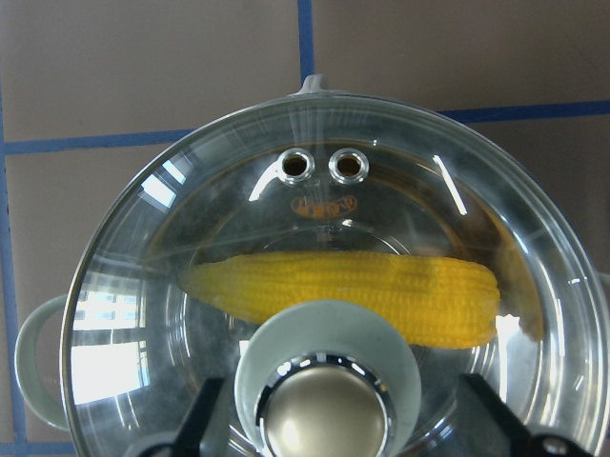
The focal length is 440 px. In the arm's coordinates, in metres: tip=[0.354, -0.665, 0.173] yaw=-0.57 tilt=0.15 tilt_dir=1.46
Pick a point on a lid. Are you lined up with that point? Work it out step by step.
Lid: at (334, 178)
Where the gripper would land: (340, 391)
Error right in the image ≈ -0.001 m
Error up in the image ≈ 0.087 m
Image right, in the arm's axes = (cos(yaw), sin(yaw)) = (cos(-0.57), sin(-0.57)) = (0.842, -0.540)
Image up, in the arm's axes = (-sin(yaw), cos(yaw)) = (0.540, 0.842)
Move = error right * image right + error up * image up = -0.001 * (0.842, -0.540) + 0.087 * (0.540, 0.842) = (0.046, 0.074) m
Target = tip + move = (0.354, -0.665) + (0.046, 0.074) = (0.400, -0.591) m
Length of the move = sqrt(0.046^2 + 0.074^2) = 0.087 m
Lined up (within 0.02 m)? 0.087 >= 0.02, so no
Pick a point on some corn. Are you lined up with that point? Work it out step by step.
Corn: at (439, 300)
Where the gripper would land: (340, 391)
Error right in the image ≈ 0.052 m
Error up in the image ≈ 0.023 m
Image right, in the arm's axes = (cos(yaw), sin(yaw)) = (cos(-0.57), sin(-0.57)) = (0.842, -0.540)
Image up, in the arm's axes = (-sin(yaw), cos(yaw)) = (0.540, 0.842)
Move = error right * image right + error up * image up = 0.052 * (0.842, -0.540) + 0.023 * (0.540, 0.842) = (0.056, -0.009) m
Target = tip + move = (0.354, -0.665) + (0.056, -0.009) = (0.410, -0.674) m
Length of the move = sqrt(0.056^2 + (-0.009)^2) = 0.057 m
Lined up (within 0.02 m)? 0.057 >= 0.02, so no
